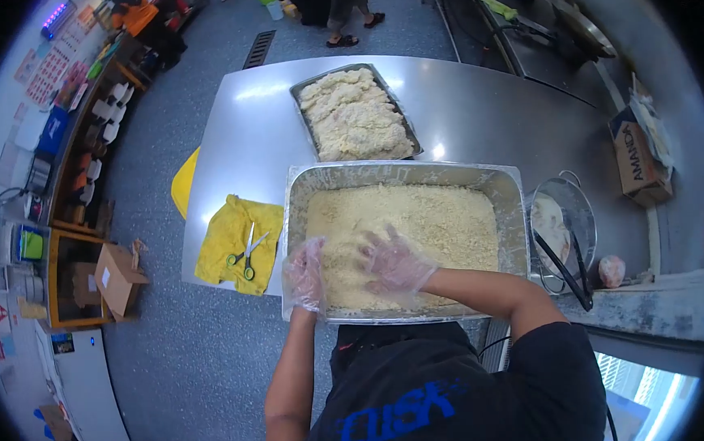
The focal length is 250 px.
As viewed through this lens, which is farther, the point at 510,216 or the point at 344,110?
the point at 344,110

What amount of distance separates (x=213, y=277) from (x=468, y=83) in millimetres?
1401

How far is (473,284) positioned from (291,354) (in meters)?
0.33

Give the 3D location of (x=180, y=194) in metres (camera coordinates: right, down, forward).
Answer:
(-0.834, -0.136, 1.009)

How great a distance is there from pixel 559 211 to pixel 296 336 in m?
0.76

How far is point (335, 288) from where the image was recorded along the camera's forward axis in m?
0.55

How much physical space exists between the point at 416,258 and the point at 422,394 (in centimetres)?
28.8

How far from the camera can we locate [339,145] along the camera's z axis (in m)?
0.59

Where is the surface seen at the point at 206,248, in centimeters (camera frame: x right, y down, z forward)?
(-43.2, 8.1, 64.9)

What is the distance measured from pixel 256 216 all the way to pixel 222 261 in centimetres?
16.6

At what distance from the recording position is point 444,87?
1.30m

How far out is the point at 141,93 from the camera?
163.8cm

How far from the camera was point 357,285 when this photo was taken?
1.768 ft

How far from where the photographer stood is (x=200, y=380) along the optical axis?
4.292ft

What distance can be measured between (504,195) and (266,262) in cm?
62.8

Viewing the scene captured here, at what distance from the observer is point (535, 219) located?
55.2 centimetres

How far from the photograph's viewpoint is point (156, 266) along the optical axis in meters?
1.52

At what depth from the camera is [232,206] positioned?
2.130 feet

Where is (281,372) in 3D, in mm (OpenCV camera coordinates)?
(-119, 258, 358)
